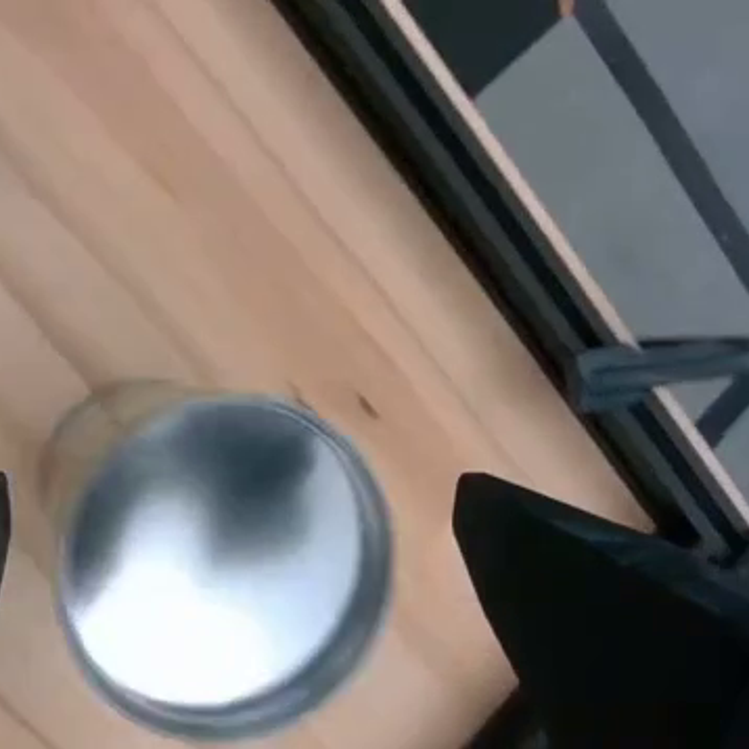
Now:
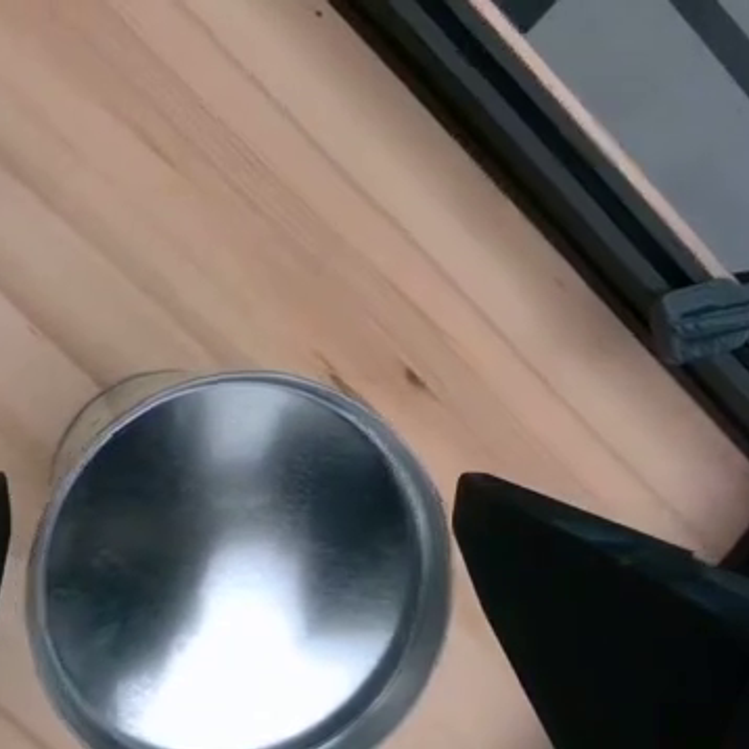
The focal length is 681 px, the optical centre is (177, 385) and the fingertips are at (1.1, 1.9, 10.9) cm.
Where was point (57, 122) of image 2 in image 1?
[73, 143]
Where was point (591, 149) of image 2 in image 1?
[528, 221]
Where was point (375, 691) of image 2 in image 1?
[331, 659]
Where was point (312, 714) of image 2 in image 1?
[275, 669]
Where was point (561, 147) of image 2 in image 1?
[505, 217]
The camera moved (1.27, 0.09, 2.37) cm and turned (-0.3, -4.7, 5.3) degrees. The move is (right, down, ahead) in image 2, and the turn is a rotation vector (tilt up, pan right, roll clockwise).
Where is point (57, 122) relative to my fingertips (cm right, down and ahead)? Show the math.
In image 1: (73, 143)
Lens distortion: small
With the camera's turn undone = (73, 143) rotated by (0.3, 4.7, -5.3) degrees = (108, 150)
Shift in x = 108 - 57 = 51 px
Pixels from centre = 108 - 177 = -69 px
Depth = (focal length * move right - pixels from centre * move ahead) / shift = (681 * 1.27 - (-69) * 2.37) / 51 = (864.87 - (-163.53)) / 51 = 1028.4 / 51 = 20.2 cm
Right of the camera = (x - centre x) * depth / focal length = (57 - 177) * 20.2 / 681 = -3.6 cm
Down from the camera = (y - centre y) * depth / focal length = (122 - 385) * 20.2 / 681 = -7.8 cm
From the fingertips = (right, down, depth) - fingertips = (-3.6, -7.8, 20.2) - (1.1, 1.9, 10.9) = (-4.7, -9.7, 9.3) cm
If I closed now, would that point be between the fingertips? no
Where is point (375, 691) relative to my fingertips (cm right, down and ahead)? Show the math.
In image 1: (331, 659)
Lens distortion: small
With the camera's turn undone = (331, 659) rotated by (0.3, 4.7, -5.3) degrees = (416, 643)
Shift in y = 643 - 691 = -48 px
Pixels from centre = 643 - 385 = 258 px
Depth = (focal length * move down - pixels from centre * move ahead) / shift = (681 * 0.09 - 258 * 2.37) / (-48) = (61.29 - 611.46) / (-48) = -550.17 / (-48) = 11.5 cm
Right of the camera = (x - centre x) * depth / focal length = (375 - 177) * 11.5 / 681 = 3.3 cm
Down from the camera = (y - centre y) * depth / focal length = (691 - 385) * 11.5 / 681 = 5.2 cm
From the fingertips = (right, down, depth) - fingertips = (3.3, 5.2, 11.5) - (1.1, 1.9, 10.9) = (2.2, 3.3, 0.6) cm
If I closed now, would that point be between the fingertips? no
